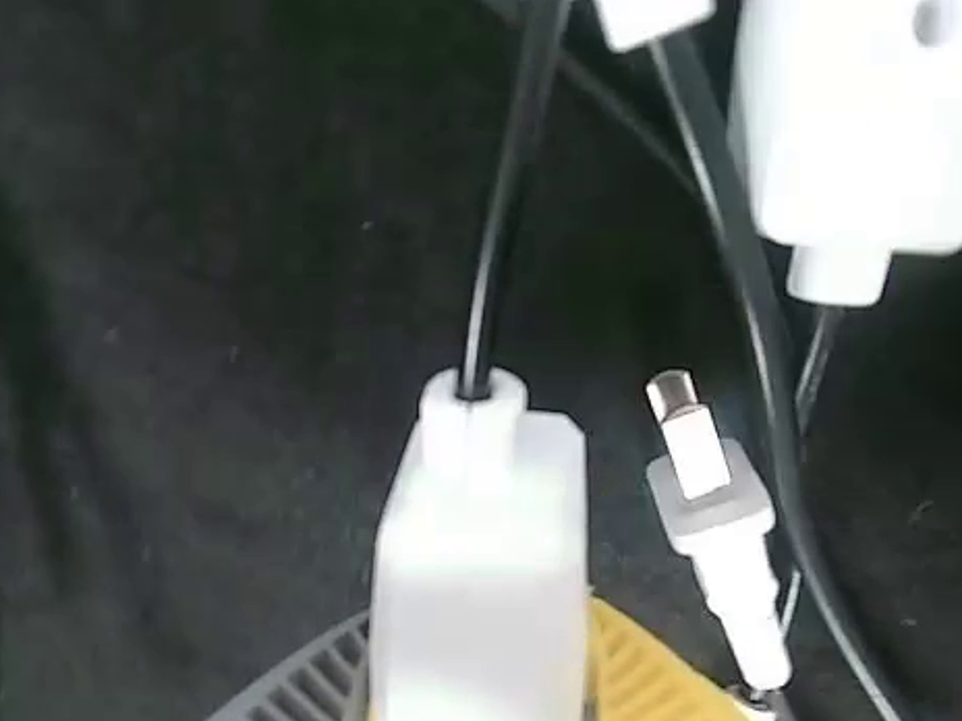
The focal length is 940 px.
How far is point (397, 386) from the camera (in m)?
0.136
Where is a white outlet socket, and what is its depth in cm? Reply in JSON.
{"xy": [898, 121], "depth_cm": 10.4}
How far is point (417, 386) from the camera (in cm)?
13.6
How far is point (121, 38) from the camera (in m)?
0.113
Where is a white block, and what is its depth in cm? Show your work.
Location: (475, 618)
Opposite edges: (369, 628), (585, 635)
Span in pixels = √((585 - 369)² + (635 - 628)²) = 216 px
Physical span ≈ 2.4 cm
Depth = focal length × physical span / span in pixels = 940 × 2.4 / 216 = 10.4 cm
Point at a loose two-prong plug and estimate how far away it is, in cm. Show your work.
Location: (705, 504)
Opposite edges: (679, 552), (772, 506)
Span in pixels = √((772 - 679)² + (552 - 506)²) = 104 px
Physical span ≈ 1.4 cm
Depth = focal length × physical span / span in pixels = 940 × 1.4 / 104 = 12.7 cm
